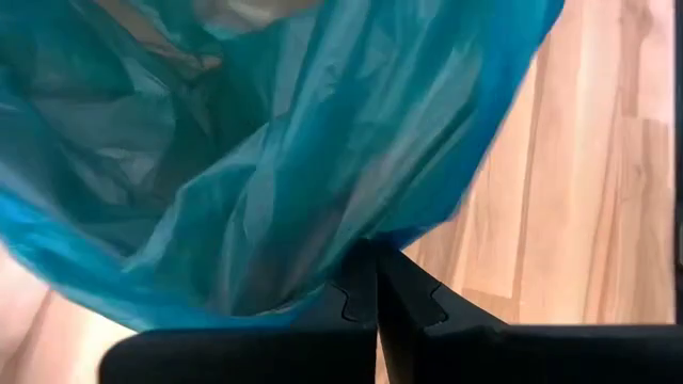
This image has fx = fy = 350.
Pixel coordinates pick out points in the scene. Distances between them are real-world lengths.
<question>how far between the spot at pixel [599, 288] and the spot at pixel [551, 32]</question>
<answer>Just about 27.0 centimeters.</answer>
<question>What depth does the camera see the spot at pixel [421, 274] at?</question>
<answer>I'd say 7.8 centimeters.</answer>
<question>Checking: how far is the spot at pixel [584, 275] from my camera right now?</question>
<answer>Roughly 31.1 centimeters from the viewpoint.</answer>
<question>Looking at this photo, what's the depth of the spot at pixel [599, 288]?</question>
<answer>Maybe 30.8 centimeters.</answer>
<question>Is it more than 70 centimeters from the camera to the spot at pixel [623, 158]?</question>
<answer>No</answer>
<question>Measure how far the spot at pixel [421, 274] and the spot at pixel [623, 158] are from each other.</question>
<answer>About 37.1 centimeters apart.</answer>
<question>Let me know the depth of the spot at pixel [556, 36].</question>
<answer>Depth: 37.2 centimeters.</answer>
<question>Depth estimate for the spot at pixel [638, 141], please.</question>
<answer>Looks like 34.2 centimeters.</answer>
